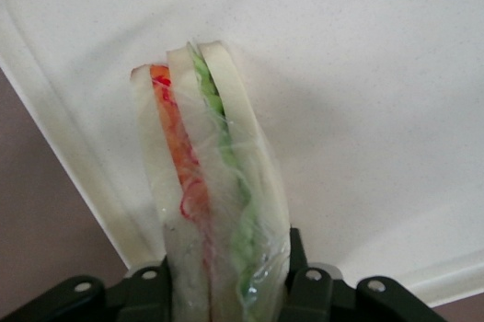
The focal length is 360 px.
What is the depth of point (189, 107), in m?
0.138
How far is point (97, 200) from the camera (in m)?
0.198
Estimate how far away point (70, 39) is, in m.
0.172
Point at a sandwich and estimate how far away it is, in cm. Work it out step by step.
Location: (213, 177)
Edge pixels: (156, 206), (282, 186)
Size in pixels = sqrt((282 - 156)^2 + (206 - 186)^2) = 128 px
Physical size: about 4.6 cm
Distance from the camera = focal length * physical size / size in pixels = 360 * 4.6 / 128 = 12.9 cm
